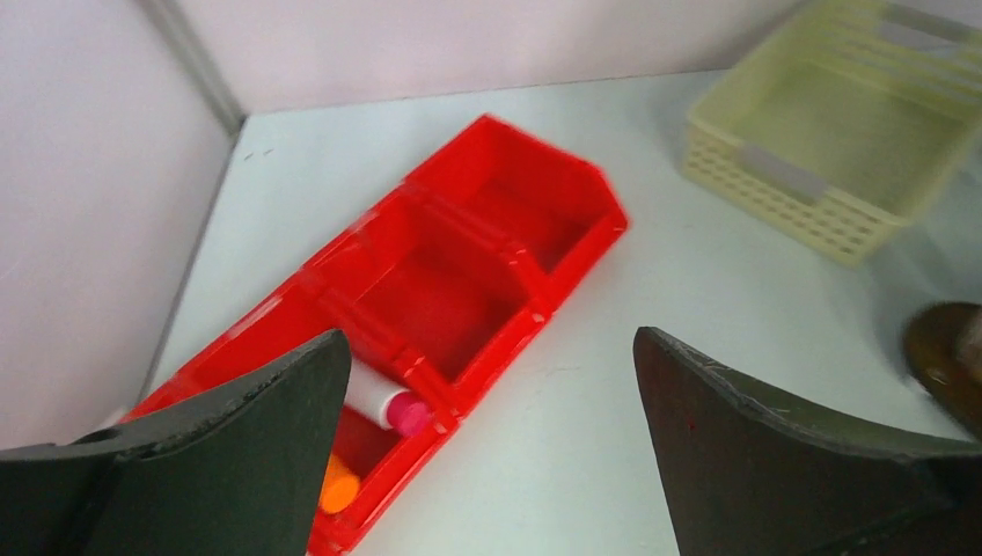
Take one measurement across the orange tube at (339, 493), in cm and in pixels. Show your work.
Real span ~ 2.9 cm
Edge pixels: (336, 512), (345, 467)
Apparent span = sqrt((345 - 336)**2 + (512 - 467)**2) = 46 px
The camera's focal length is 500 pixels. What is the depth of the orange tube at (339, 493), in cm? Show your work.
Depth = focal length * real span / apparent span = 500 * 2.9 / 46 = 31.5 cm
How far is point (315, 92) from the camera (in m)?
0.659
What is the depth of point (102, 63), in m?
0.485
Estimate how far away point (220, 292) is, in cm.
50.8
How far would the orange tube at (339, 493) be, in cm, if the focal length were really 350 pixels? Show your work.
Depth = focal length * real span / apparent span = 350 * 2.9 / 46 = 22.1 cm
